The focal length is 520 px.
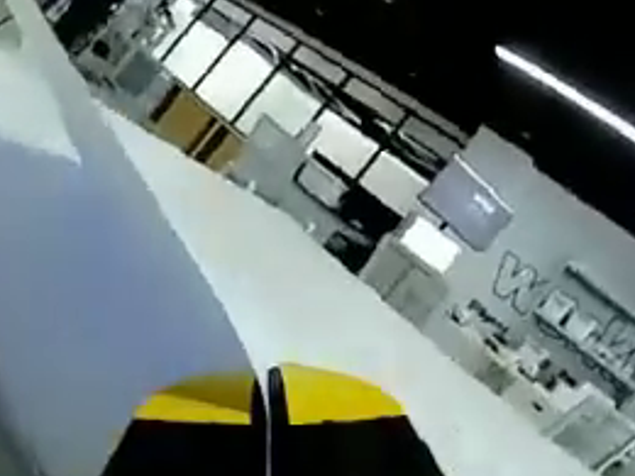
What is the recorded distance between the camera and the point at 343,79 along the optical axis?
5.383 m

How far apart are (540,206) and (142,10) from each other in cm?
494.6

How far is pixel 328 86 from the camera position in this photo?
17.658 ft

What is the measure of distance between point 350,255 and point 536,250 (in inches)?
77.29

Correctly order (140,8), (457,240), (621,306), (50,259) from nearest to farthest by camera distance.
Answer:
(50,259)
(457,240)
(621,306)
(140,8)

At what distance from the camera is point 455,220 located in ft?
10.415

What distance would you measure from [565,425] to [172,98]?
505.3cm

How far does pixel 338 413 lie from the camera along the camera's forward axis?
9.5 centimetres

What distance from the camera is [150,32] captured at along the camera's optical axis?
5.250 m

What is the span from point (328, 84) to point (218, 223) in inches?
198.02

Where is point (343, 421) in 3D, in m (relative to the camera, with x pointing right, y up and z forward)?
(0.005, -0.035, 0.093)

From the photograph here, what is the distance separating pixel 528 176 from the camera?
5233mm

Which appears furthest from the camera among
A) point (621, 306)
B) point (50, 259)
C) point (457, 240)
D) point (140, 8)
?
point (140, 8)

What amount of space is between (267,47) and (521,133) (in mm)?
2916

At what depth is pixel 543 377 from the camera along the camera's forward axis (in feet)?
15.358

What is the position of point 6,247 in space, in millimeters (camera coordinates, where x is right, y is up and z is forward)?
(-118, -8, 172)

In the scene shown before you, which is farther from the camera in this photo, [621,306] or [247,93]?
[247,93]

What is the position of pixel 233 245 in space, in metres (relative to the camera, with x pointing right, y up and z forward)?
(-0.095, -0.009, 0.580)

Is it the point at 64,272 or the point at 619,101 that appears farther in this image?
the point at 619,101

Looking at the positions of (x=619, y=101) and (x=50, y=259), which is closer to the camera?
(x=50, y=259)

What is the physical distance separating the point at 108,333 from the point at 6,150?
143mm

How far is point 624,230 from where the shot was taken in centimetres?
476.4

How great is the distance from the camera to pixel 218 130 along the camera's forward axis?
18.001 ft
